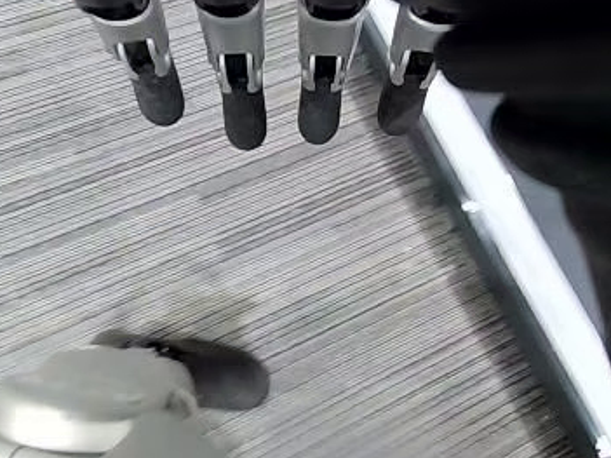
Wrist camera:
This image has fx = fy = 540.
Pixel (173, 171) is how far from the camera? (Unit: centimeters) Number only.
58
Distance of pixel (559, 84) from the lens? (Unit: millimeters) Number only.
63
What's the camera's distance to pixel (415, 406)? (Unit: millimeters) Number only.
579
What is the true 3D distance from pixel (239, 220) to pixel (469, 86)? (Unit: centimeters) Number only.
52
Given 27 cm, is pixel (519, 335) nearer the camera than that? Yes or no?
no
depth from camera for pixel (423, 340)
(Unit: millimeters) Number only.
593
